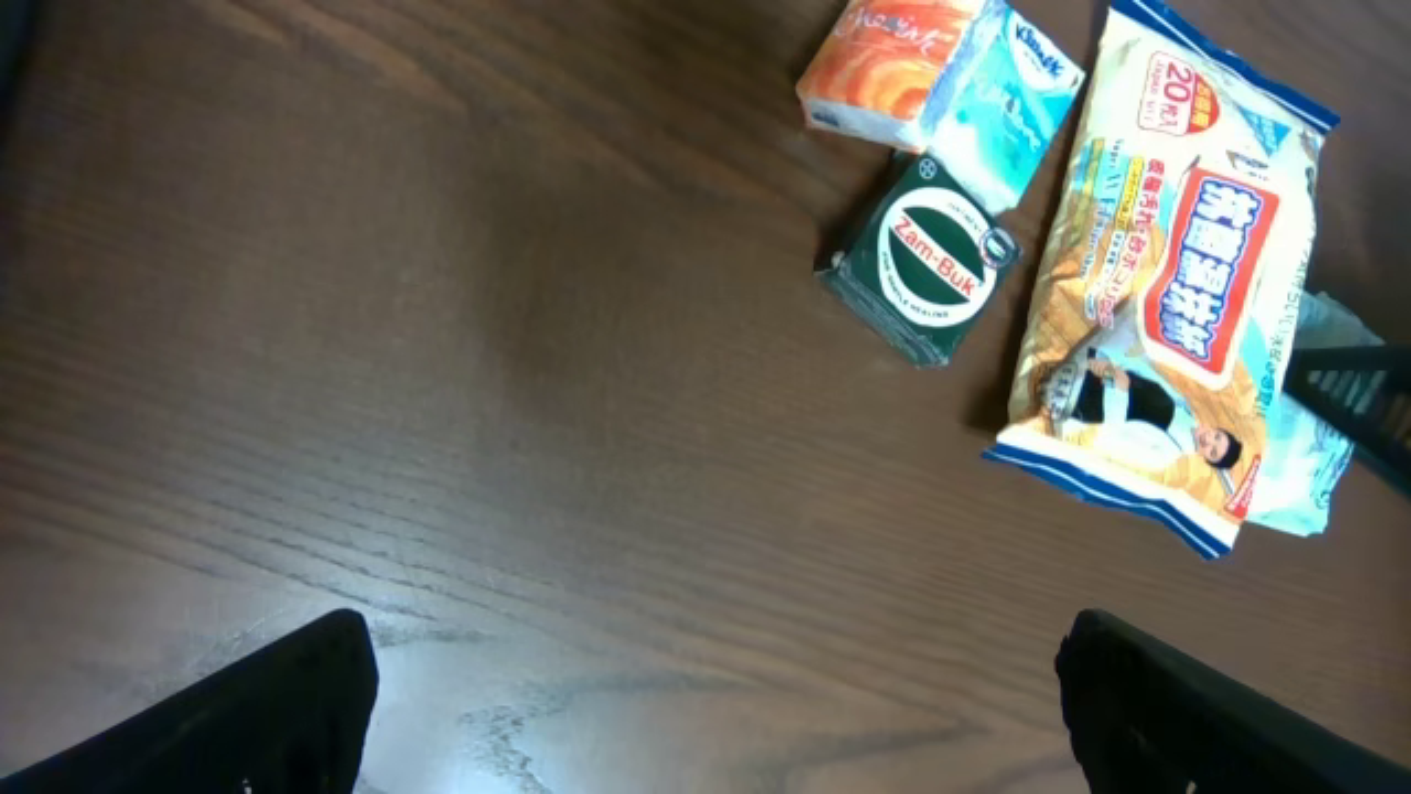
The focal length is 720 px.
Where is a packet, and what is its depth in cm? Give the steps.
Pixel: (1162, 316)
Endpoints: (1049, 242), (1297, 310)
Size in the image = sqrt((1297 - 1049)^2 + (310 - 242)^2) = 257 px
True size ≈ 11.1 cm
Distance from the camera = focal length * true size / size in the image = 720 * 11.1 / 257 = 31.1 cm
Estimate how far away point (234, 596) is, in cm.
24.0
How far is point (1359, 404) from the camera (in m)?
0.302
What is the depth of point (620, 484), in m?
0.274
